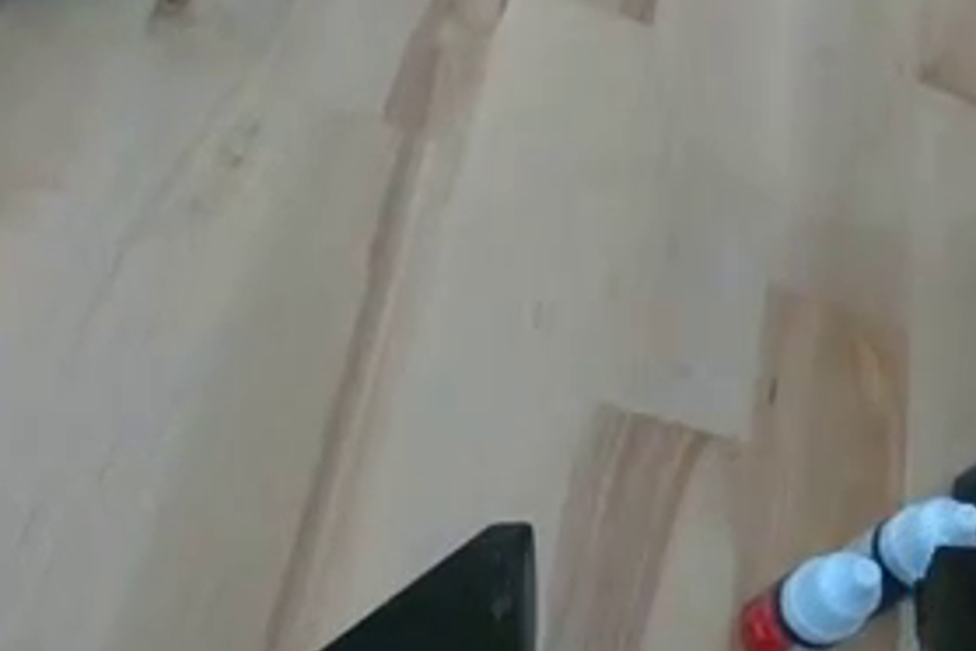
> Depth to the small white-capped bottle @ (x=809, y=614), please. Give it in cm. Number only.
23.8
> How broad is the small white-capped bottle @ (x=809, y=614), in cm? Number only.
1.7
